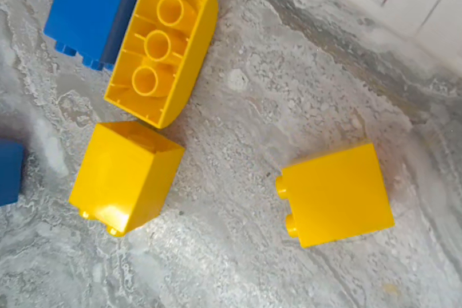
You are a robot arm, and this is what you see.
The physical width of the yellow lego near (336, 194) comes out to 1.5 in.
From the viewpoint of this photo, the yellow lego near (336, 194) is 6.1 in away.
